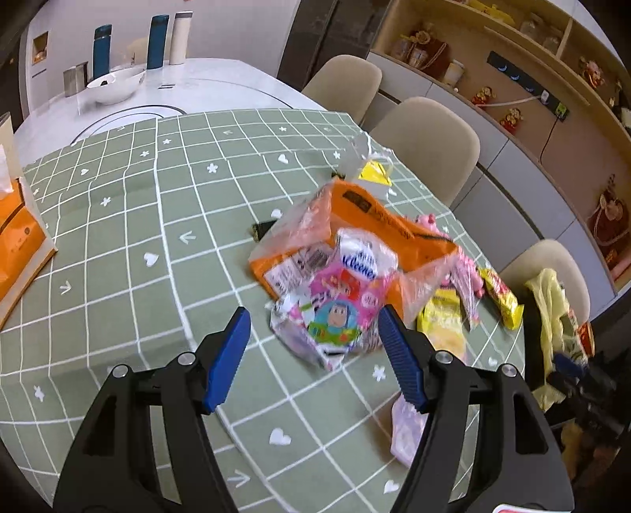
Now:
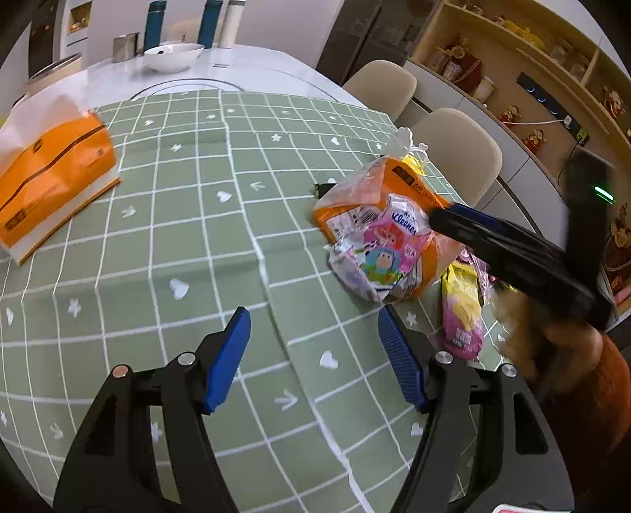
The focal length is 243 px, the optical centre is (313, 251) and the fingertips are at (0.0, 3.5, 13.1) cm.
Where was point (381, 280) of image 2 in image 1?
[335, 341]
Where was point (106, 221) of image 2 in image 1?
[48, 300]
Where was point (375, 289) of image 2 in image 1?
[327, 355]
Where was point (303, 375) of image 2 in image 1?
[252, 456]
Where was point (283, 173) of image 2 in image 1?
[218, 214]
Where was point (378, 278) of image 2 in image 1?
[330, 338]
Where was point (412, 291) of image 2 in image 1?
[376, 347]
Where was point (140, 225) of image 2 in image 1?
[76, 304]
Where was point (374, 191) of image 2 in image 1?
[320, 228]
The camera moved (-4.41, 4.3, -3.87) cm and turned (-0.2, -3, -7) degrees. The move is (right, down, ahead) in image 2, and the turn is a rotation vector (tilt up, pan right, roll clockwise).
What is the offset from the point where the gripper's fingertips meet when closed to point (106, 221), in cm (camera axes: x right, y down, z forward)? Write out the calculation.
In image 1: (48, 300)
Lens distortion: too large to triangulate
Depth by eye ≈ 16.3 cm
Right of the camera ≈ -19.2 cm
Down from the camera ≈ -2.8 cm
From the fingertips = (right, down, depth) − fingertips = (-19.2, -2.8, 16.3) − (0.0, 3.5, 13.1) = (-19.2, -6.3, 3.2) cm
Between the fingers? no
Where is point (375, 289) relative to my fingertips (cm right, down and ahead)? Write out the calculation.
In image 1: (327, 355)
Lens distortion: small
With the camera's turn undone = (327, 355) rotated by (0.2, 3, 7) degrees = (327, 356)
Parallax in y = 356 − 289 = 67 px
Pixels from centre = 356 − 251 = 105 px
Depth = (focal length × move down − pixels from centre × move ahead) / parallax = (243 × 4.3 − 105 × (-3.87)) / 67 = (1044.9 − (-406.35)) / 67 = 1451.25 / 67 = 21.7 cm
Right of the camera ≈ 5.7 cm
Down from the camera ≈ 3.5 cm
From the fingertips = (right, down, depth) − fingertips = (5.7, 3.5, 21.7) − (0.0, 3.5, 13.1) = (5.7, 0.0, 8.6) cm
Between the fingers? no
